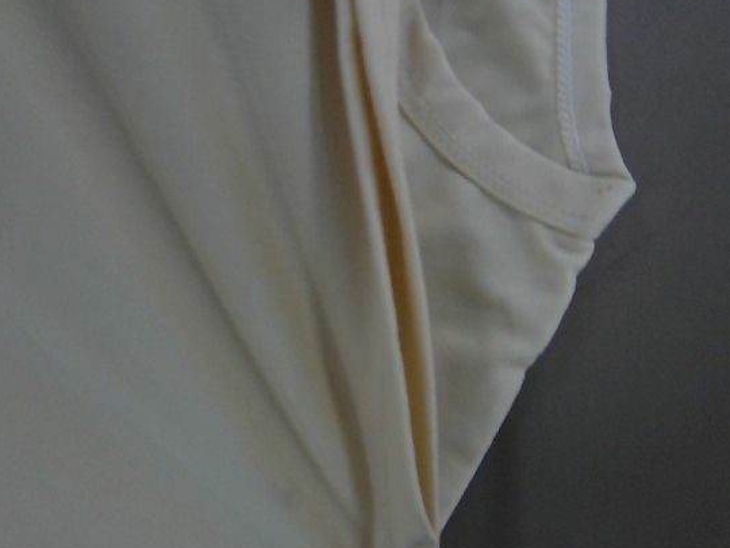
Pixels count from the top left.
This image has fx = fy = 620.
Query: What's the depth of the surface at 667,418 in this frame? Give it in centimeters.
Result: It's roughly 19.0 cm from the lens.
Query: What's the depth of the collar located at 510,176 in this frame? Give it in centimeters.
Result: It's roughly 18.2 cm from the lens.
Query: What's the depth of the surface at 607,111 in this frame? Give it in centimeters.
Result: It's roughly 18.8 cm from the lens.
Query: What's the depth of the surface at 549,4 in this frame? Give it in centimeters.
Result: It's roughly 18.5 cm from the lens.
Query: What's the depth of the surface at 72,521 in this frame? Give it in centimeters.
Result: It's roughly 16.2 cm from the lens.
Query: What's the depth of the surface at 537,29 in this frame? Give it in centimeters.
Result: It's roughly 18.4 cm from the lens.
